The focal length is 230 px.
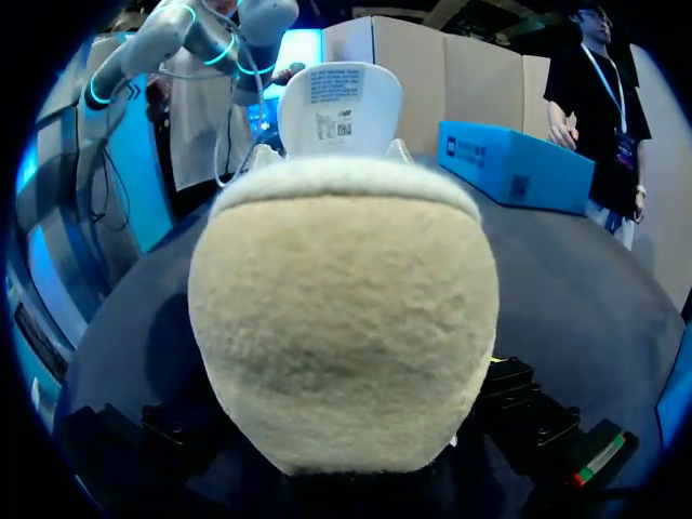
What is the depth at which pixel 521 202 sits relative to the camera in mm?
340

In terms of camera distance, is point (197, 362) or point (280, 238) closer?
point (280, 238)

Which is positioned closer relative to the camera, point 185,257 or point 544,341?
point 544,341

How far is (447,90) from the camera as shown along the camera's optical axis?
1.422m

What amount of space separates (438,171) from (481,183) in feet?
0.544

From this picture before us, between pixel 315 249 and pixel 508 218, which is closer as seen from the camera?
pixel 315 249

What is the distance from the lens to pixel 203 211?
1.298 feet

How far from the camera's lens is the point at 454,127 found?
46.8 centimetres

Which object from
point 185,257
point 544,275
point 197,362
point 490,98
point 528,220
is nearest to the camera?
point 197,362

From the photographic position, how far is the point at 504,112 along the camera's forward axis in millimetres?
1463

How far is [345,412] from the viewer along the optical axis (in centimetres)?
4.3

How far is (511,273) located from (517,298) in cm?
4.0

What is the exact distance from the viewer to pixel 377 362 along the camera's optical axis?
42 millimetres

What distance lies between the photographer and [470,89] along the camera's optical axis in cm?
138.4

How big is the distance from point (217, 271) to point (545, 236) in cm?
37.8

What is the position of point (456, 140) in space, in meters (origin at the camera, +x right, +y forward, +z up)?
(0.239, 0.471, 0.315)

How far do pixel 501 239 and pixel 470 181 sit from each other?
25.6 centimetres

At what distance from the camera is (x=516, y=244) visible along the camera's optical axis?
23.9cm

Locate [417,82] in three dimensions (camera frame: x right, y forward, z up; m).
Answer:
(0.461, 1.367, 1.492)

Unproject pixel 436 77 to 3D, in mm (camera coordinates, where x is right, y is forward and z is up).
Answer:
(632, 1348, 1590)

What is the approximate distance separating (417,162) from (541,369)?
0.656 meters

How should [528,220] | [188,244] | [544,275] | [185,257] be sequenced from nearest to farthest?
[544,275], [185,257], [188,244], [528,220]

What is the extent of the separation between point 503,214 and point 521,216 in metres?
0.041
